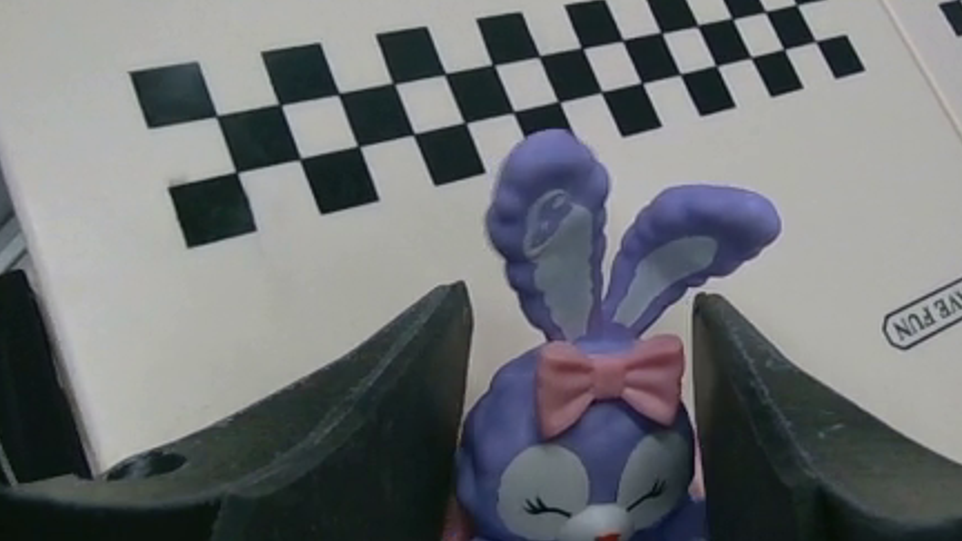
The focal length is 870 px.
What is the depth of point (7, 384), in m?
0.281
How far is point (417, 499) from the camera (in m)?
0.115
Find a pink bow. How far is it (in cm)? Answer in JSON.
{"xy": [644, 377], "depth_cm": 12.2}
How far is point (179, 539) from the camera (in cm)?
5.4
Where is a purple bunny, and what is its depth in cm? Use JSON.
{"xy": [580, 441], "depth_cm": 12.1}
